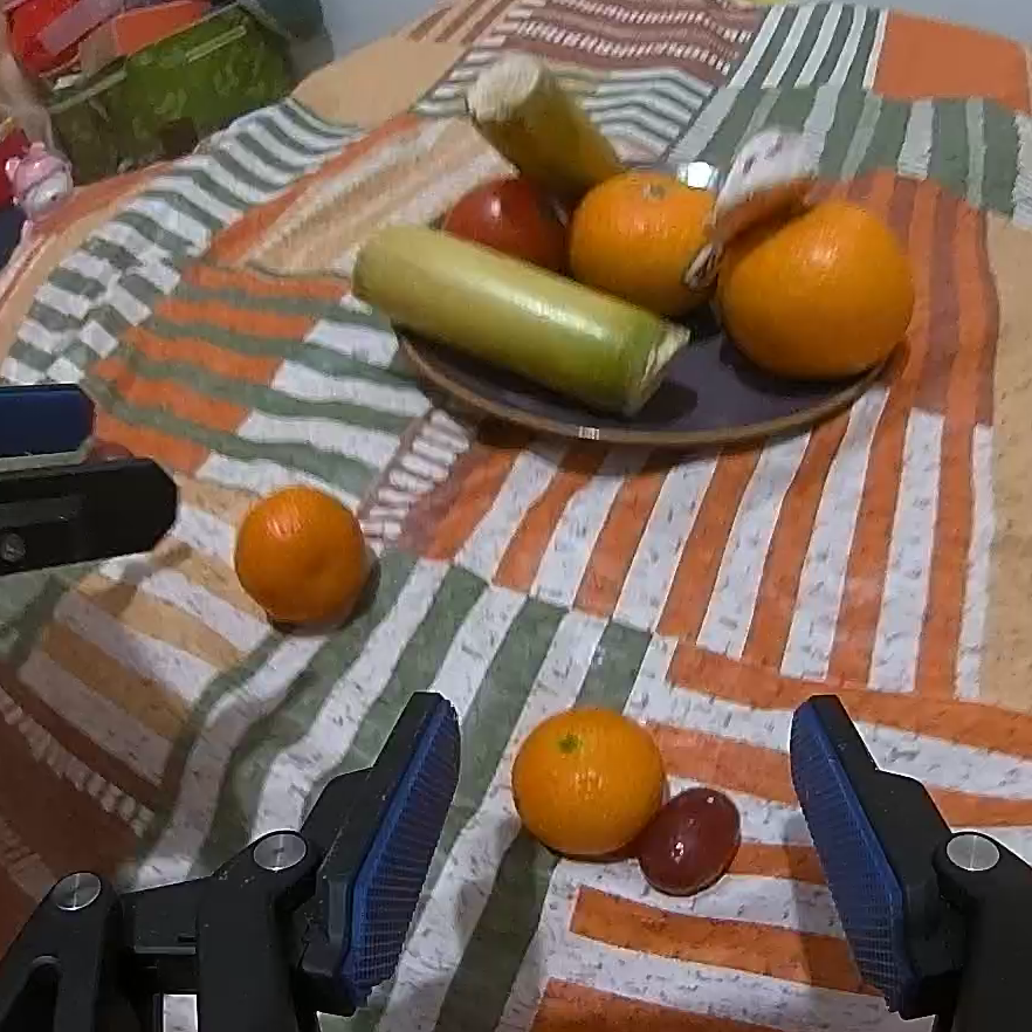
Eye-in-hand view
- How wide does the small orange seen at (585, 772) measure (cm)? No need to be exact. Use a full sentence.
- The span of the small orange seen at (585, 772) from edge to edge is 3 centimetres.
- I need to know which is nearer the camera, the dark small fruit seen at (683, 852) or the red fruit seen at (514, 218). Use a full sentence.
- Of the two, the dark small fruit seen at (683, 852) and the red fruit seen at (514, 218), the one nearest the camera is the dark small fruit.
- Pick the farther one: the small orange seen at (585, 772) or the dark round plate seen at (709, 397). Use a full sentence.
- Of the small orange seen at (585, 772) and the dark round plate seen at (709, 397), the more distant from the viewpoint is the dark round plate.
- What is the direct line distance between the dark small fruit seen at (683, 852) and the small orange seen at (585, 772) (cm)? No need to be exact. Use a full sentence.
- The Euclidean distance from the dark small fruit seen at (683, 852) to the small orange seen at (585, 772) measures 3 centimetres.
